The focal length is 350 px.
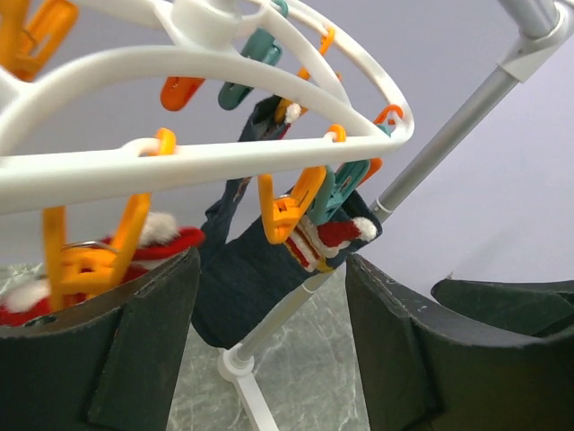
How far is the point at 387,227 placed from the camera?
0.87 meters

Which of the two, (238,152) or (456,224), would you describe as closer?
(238,152)

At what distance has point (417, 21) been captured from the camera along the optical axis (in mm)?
529

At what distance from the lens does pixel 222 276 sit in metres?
0.33

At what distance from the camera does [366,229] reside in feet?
0.79

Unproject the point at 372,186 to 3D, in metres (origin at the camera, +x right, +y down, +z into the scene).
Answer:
(0.205, -0.074, 0.827)

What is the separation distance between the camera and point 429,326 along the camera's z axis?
0.07 meters

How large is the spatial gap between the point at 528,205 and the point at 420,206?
21.6 centimetres

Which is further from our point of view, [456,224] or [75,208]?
[456,224]

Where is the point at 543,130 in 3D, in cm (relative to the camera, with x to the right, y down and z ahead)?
(46.4, -15.6, 62.4)

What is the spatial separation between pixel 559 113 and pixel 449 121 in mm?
462

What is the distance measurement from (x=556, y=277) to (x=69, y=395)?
0.74 metres

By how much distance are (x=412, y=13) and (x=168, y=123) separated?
391mm

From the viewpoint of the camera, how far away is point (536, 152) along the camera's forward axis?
631 mm

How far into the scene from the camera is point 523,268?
0.64 metres

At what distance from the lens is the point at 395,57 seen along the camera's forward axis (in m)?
0.56

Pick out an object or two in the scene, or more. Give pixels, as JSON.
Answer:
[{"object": "white hanger", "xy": [224, 155]}]
